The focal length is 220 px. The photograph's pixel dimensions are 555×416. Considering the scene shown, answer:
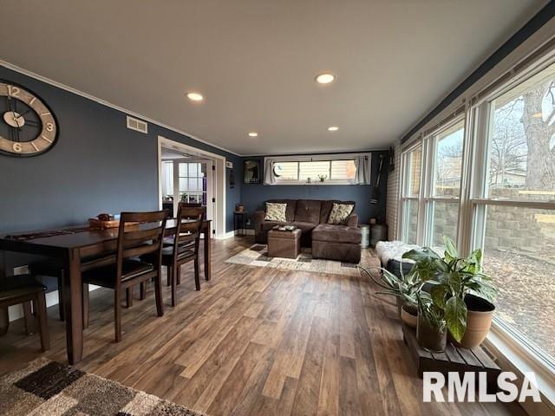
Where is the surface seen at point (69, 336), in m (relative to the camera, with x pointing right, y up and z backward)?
(-1.34, -0.83, -1.42)

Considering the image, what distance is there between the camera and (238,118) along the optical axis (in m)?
3.16

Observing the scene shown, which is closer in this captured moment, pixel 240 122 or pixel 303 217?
pixel 240 122

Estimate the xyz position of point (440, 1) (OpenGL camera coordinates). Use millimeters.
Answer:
(889, 1125, -1197)

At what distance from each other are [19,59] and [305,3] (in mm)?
2381

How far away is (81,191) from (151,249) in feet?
4.67

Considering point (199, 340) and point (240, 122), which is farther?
point (240, 122)

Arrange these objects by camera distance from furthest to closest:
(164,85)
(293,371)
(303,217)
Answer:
1. (303,217)
2. (164,85)
3. (293,371)

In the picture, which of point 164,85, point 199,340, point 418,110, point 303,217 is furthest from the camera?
point 303,217

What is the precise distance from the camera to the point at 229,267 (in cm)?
339

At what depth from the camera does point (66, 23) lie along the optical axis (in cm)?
142

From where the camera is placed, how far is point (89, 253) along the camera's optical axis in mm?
1513

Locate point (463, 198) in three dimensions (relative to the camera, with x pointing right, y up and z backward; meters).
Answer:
(1.62, 0.08, -1.92)

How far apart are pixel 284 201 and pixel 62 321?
4374mm

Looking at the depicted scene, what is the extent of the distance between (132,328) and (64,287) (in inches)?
26.5

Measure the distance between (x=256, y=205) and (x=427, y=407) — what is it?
534cm

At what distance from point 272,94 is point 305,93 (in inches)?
14.0

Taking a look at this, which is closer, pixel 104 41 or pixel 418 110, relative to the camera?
pixel 104 41

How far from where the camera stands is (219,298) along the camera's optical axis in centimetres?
239

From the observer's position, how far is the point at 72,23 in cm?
142

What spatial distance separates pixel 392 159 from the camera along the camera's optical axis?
4609 mm

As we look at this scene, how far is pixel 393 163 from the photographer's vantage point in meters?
4.54

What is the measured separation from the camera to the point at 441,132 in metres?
2.60
